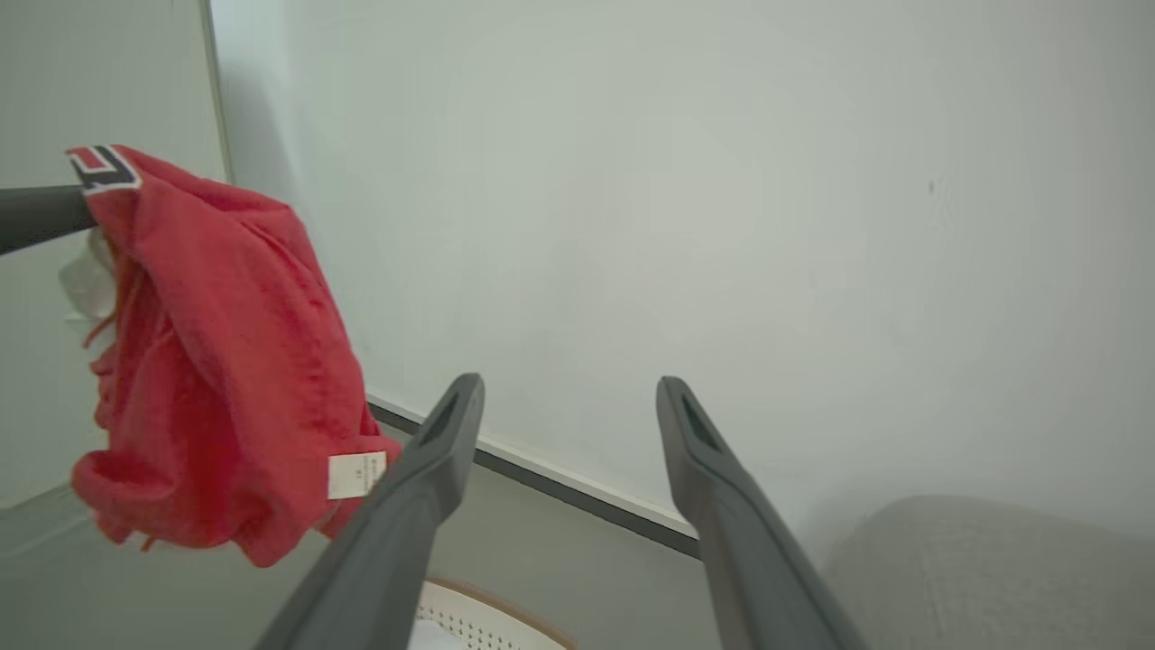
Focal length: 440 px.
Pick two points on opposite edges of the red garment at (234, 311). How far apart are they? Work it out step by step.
True size ≈ 18.2 cm
Edges: (233, 187), (237, 543)
Apparent size = √((237 − 233)² + (543 − 187)²) = 356 px
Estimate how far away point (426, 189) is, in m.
0.728
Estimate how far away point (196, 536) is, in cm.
20.7
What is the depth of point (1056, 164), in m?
0.372
